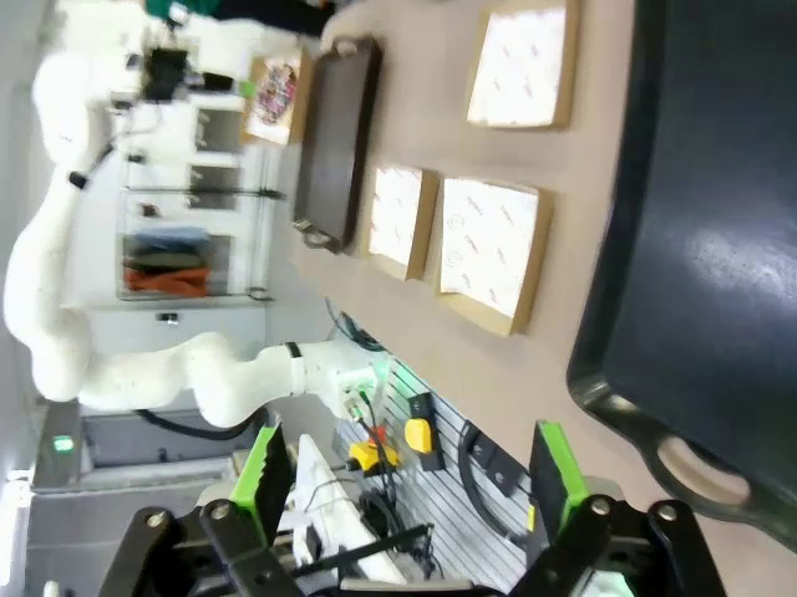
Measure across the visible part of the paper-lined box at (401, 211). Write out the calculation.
Real size ≈ 14.8 cm
Edge pixels: (391, 275), (408, 168)
Apparent size = √((408 − 391)² + (275 − 168)²) = 108 px
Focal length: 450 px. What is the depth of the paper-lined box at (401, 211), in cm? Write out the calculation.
Distance from the camera = focal length × real size / apparent size = 450 × 14.8 / 108 = 61.7 cm
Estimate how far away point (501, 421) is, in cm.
46.7
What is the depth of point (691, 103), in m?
0.27
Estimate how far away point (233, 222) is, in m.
3.97
